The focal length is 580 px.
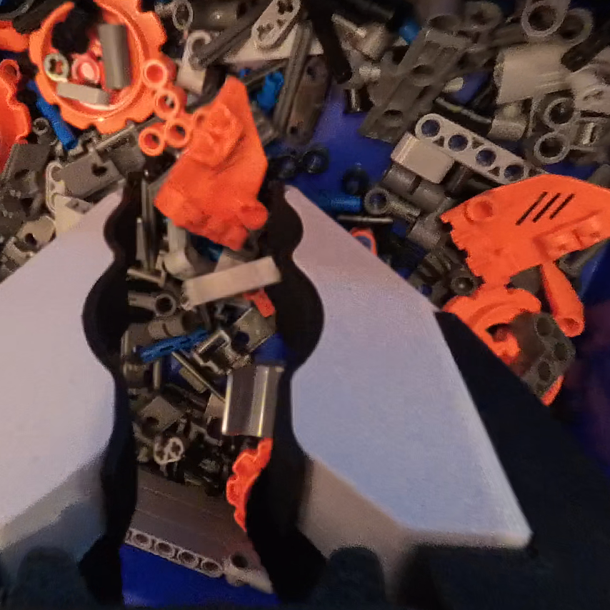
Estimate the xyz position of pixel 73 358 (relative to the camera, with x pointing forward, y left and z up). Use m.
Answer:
(0.081, 0.035, -0.008)

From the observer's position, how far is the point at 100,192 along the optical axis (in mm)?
160

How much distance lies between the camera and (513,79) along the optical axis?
0.463ft

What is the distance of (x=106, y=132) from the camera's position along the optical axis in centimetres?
15.3

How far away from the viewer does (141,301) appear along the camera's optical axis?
0.174m

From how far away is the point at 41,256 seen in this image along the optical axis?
10.0cm

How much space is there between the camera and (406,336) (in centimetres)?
9.3

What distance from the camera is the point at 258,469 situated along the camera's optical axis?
0.186 meters

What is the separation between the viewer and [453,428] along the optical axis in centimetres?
8.0

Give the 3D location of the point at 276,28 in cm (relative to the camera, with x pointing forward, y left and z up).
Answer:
(14.1, 0.8, 7.1)

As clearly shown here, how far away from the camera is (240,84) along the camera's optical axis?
0.465 feet
